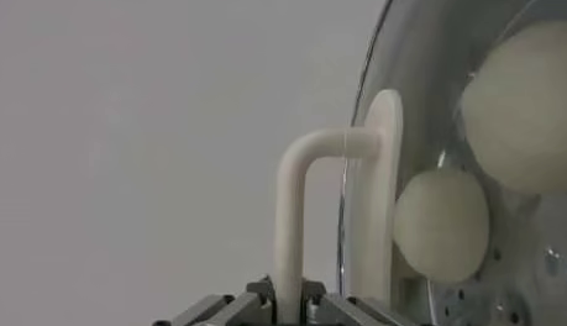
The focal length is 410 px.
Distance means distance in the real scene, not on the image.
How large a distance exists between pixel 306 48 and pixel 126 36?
209 millimetres

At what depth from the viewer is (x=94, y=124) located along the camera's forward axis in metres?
0.482

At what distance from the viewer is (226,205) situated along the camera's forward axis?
515 mm

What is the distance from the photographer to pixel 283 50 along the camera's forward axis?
1.588 feet

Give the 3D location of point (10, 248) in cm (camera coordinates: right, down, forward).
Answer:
(-34.6, 10.8, 49.3)

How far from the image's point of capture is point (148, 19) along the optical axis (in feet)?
1.536

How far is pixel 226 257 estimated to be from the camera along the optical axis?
522mm

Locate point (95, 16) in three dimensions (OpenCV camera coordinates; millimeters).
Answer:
(-216, -168, 467)

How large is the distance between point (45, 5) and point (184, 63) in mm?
172

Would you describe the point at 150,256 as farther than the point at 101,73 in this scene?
Yes

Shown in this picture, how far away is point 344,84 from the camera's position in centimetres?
49.2

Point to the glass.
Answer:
(551, 105)

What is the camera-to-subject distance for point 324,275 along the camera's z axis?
53.7cm

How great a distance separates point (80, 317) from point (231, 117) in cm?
32.9

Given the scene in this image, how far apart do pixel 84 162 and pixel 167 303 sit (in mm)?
209

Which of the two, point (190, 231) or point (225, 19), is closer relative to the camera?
point (225, 19)

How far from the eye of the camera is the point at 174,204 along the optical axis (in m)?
0.508
